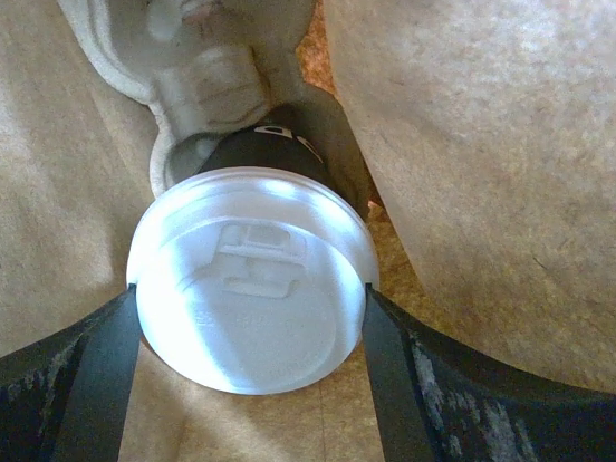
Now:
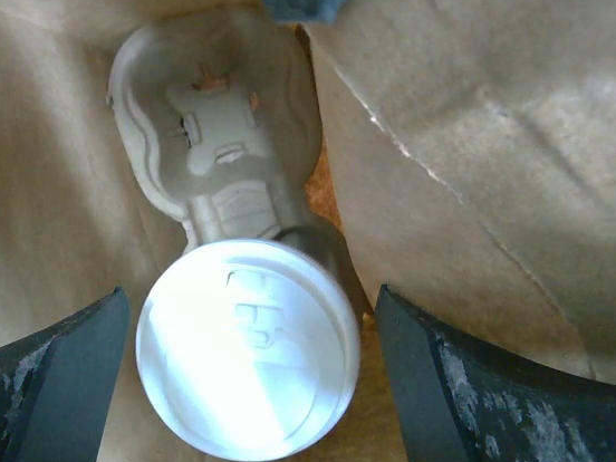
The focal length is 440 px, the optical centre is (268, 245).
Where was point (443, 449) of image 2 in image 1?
on the gripper
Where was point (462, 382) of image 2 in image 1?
on the gripper
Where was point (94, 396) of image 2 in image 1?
on the gripper
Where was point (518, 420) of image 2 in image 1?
on the gripper
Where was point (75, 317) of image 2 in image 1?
on the gripper
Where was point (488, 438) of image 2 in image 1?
on the gripper
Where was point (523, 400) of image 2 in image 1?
on the gripper
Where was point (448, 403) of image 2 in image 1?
on the gripper
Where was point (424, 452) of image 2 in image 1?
on the gripper
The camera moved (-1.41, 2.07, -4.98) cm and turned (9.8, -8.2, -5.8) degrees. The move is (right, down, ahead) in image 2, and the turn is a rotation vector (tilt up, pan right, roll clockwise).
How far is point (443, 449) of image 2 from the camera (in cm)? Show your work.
In image 1: it moves with the camera, so can't triangulate
Estimated depth: about 9.5 cm
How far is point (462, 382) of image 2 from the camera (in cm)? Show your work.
In image 1: it moves with the camera, so can't triangulate
Estimated depth: about 8.5 cm
